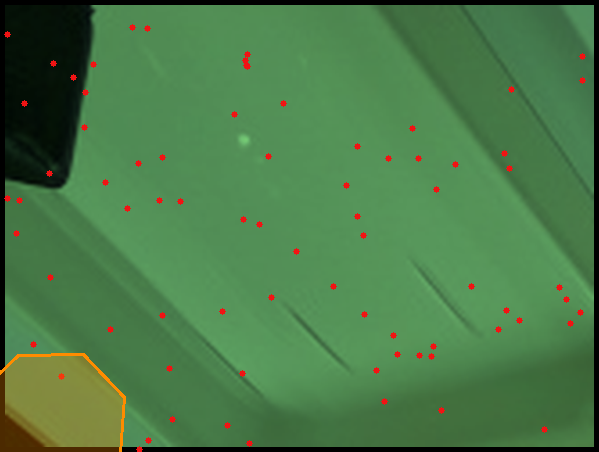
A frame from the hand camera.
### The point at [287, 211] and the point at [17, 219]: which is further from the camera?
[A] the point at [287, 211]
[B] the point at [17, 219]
B

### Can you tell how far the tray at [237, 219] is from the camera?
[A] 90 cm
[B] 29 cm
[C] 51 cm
B

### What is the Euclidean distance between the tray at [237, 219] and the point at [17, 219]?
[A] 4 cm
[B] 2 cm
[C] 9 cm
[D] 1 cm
C

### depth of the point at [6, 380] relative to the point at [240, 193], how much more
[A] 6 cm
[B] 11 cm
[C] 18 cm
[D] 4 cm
C

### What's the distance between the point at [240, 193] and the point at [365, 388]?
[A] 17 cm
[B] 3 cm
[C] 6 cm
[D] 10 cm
D

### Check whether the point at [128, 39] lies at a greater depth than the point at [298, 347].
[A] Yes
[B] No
B

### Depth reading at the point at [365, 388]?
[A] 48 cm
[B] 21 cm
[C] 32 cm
C

